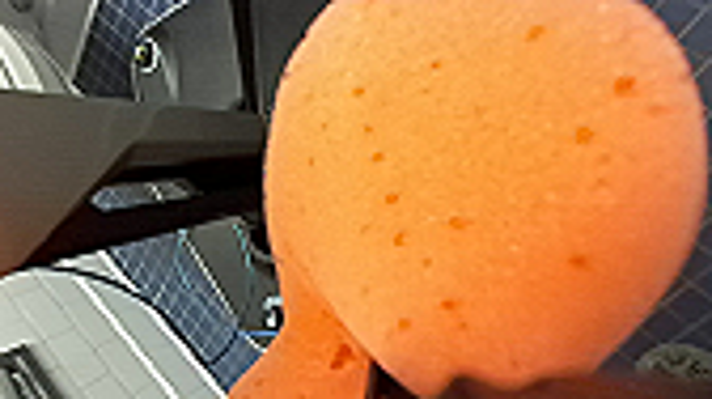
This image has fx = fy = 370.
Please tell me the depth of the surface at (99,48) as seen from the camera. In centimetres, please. ~102.2 cm
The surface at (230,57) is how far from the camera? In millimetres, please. ~532 mm
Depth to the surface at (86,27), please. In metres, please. ~1.006 m
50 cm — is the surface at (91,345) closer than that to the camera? no
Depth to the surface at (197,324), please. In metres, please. ~0.984 m
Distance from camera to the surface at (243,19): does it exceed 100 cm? no
